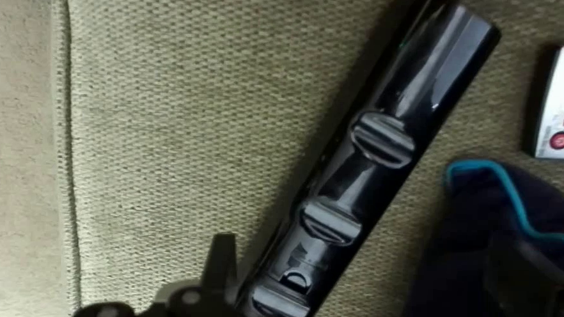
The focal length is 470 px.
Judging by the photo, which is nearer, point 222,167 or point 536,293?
point 536,293

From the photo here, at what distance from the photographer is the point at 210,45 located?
0.719 ft

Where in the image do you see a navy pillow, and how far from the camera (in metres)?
(453, 273), 0.206 metres

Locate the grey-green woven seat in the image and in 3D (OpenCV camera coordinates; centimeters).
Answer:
[151, 113], at (-6.4, -2.2, 23.1)

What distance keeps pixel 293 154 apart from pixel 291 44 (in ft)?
0.172

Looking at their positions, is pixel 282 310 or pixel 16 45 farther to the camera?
pixel 16 45

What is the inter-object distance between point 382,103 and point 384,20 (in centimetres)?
3.8

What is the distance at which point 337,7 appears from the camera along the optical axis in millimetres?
213

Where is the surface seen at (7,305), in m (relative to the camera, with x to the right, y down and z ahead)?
(-0.499, 0.267, 0.831)

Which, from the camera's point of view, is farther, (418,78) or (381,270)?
(381,270)

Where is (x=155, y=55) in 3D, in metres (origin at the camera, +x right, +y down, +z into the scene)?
(-0.059, -0.048, 0.222)

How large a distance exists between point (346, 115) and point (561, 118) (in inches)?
3.85

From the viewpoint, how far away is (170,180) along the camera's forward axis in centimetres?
24.0

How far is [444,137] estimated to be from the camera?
23.1 centimetres

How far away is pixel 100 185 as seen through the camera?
248mm

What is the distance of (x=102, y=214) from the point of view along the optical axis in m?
0.252

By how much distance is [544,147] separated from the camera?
0.221 meters

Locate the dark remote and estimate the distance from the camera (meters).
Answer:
[355,178], 0.216 meters

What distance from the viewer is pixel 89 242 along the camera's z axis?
261mm

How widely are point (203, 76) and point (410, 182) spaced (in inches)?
4.53
